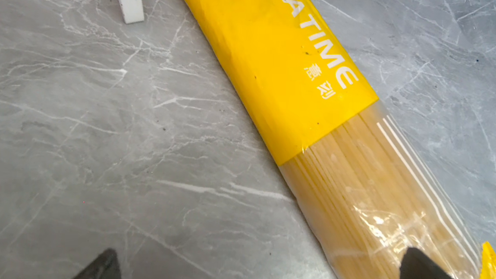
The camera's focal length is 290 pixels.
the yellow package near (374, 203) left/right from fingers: right: 59 mm
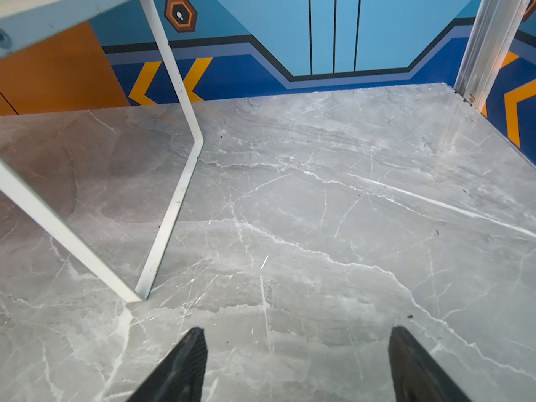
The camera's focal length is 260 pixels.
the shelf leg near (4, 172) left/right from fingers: left: 129 mm
